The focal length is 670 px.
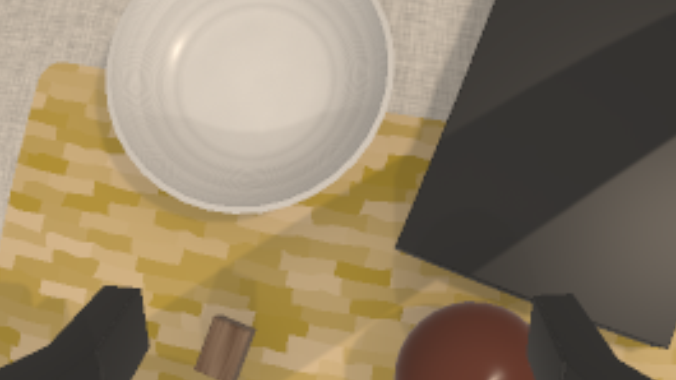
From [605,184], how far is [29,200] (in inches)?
11.63

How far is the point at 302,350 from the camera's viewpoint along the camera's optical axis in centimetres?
32.2

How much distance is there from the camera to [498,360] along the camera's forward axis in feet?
0.830

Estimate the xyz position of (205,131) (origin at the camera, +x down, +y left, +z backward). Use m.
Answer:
(-0.029, 0.067, -0.335)

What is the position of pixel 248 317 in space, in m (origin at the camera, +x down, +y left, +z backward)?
(0.063, 0.044, -0.326)

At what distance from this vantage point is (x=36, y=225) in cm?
33.8

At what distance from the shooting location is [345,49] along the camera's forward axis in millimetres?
331

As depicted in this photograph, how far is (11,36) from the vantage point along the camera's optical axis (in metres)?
0.355

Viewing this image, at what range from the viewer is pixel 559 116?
0.305 metres

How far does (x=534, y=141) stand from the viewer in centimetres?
30.4

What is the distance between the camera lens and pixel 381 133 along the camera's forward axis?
33.4 cm
